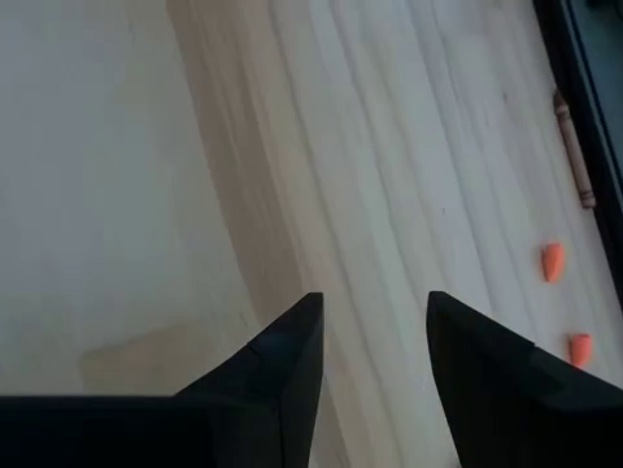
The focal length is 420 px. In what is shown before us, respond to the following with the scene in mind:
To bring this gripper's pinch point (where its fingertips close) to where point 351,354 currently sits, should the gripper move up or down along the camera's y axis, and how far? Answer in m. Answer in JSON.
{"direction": "down", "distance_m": 0.039}

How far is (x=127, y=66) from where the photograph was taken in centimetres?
17.8

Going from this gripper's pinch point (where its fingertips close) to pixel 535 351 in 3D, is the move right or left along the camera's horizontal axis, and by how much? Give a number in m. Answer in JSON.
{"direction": "right", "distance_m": 0.021}

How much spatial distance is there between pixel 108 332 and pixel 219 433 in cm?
14.0

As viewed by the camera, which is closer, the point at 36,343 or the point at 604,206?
the point at 36,343

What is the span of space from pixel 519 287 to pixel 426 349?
3.34 inches

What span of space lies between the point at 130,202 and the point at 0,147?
0.150 feet

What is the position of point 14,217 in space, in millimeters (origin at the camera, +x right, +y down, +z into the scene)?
(-104, -6, 153)

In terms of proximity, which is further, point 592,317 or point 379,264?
point 592,317

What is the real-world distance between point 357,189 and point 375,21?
10.4 cm

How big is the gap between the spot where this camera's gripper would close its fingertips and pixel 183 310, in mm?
94

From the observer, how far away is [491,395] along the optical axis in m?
0.068

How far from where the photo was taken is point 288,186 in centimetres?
20.0

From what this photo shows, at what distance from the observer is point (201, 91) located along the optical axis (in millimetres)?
190

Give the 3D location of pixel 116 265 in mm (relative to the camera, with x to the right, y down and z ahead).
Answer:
(-74, 12, 164)

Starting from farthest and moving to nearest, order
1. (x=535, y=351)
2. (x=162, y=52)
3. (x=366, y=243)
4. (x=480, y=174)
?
(x=480, y=174)
(x=366, y=243)
(x=162, y=52)
(x=535, y=351)

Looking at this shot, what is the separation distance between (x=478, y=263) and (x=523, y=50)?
0.566 feet

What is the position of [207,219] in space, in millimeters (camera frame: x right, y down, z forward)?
(-44, -6, 181)

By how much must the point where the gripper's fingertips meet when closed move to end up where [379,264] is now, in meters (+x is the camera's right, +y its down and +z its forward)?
(0.018, -0.003, 0.106)

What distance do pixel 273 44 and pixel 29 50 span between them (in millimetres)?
102

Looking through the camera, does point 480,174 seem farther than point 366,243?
Yes

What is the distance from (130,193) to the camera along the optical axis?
0.558 ft

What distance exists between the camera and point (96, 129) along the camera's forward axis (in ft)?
0.554

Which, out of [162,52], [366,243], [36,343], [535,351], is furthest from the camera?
[366,243]

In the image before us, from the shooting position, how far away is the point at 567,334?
0.269m

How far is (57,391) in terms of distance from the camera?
5.89 inches

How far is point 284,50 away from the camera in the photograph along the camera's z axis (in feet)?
0.694
